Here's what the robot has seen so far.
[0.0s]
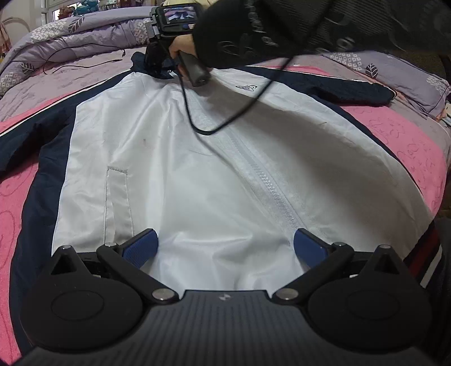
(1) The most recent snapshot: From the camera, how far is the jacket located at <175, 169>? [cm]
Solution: Approximately 16.1 centimeters.
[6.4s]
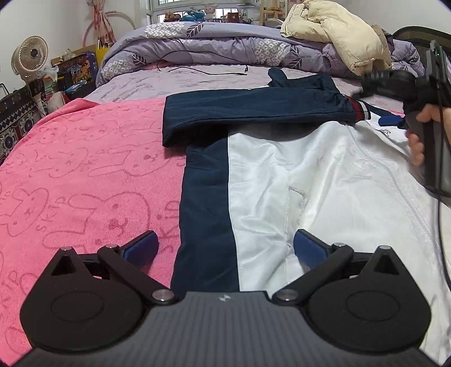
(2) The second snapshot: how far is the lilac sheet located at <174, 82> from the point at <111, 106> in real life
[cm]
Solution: ~23.5 centimeters
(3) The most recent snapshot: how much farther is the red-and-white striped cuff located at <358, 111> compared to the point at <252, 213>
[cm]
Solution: 11.1 centimeters more distance.
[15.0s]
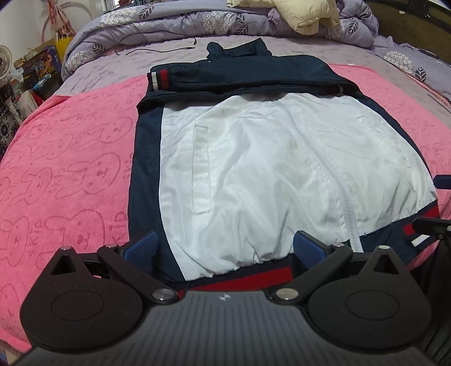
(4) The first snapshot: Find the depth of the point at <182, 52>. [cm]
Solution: Somewhere near 28.4 centimeters.
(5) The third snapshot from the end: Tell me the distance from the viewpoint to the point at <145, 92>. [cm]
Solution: It's about 27.9 centimeters away.
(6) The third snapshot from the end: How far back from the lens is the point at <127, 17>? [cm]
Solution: 59.2 centimeters or so.
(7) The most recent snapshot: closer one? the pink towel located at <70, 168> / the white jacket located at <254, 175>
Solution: the white jacket
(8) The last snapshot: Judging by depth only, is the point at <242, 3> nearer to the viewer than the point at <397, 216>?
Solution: Nope
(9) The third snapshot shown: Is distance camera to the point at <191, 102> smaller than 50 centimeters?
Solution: Yep
